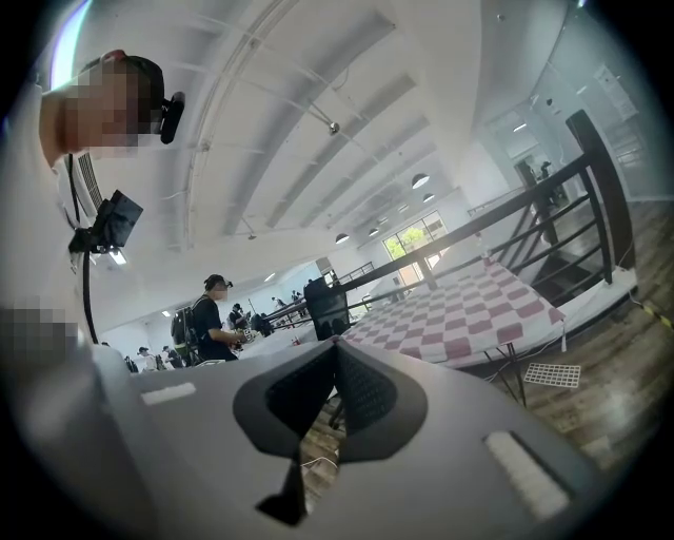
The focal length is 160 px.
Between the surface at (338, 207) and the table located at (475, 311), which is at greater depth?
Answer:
surface at (338, 207)
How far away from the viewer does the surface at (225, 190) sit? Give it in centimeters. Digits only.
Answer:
300.0
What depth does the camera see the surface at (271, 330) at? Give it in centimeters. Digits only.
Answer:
298.8
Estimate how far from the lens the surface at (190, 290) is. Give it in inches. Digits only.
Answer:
136.1
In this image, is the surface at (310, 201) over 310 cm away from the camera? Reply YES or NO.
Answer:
YES
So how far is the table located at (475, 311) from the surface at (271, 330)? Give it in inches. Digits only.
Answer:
130.2
